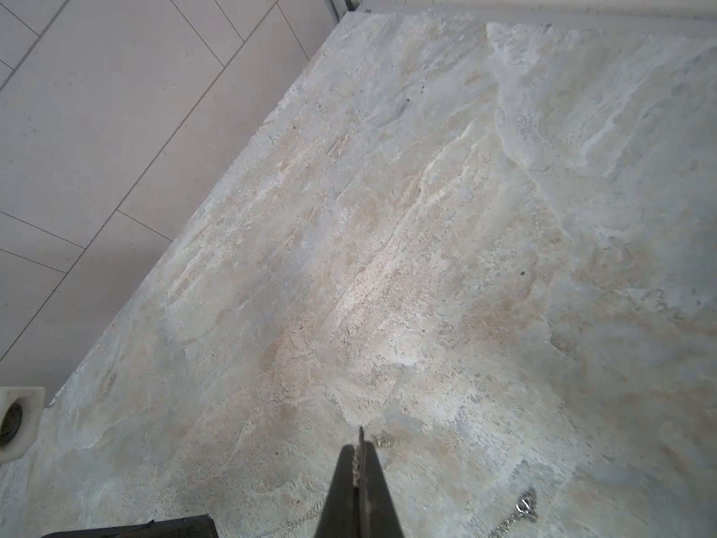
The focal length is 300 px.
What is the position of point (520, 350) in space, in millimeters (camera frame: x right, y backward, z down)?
(89, -167, 43)

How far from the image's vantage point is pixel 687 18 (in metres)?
0.200

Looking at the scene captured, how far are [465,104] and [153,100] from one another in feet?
1.140

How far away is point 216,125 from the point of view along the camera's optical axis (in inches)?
16.05

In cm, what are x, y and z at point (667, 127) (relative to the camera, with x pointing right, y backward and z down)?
(17.4, -17.9, -7.4)

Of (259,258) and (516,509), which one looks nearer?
(516,509)

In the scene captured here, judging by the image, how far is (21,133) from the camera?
0.303m

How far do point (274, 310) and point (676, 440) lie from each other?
0.820 feet

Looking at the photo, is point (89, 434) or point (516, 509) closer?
point (516, 509)

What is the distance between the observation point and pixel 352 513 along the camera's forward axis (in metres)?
0.063

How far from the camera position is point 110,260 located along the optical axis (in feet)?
1.304

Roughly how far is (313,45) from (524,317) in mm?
440

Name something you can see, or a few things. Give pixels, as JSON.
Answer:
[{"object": "chain", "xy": [358, 459]}]

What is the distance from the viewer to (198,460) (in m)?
0.234

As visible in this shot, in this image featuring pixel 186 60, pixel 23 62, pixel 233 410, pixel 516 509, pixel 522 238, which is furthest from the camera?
pixel 186 60

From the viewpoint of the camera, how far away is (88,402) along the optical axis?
33.1 centimetres

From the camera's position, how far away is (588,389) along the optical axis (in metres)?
0.148

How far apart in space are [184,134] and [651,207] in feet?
1.506
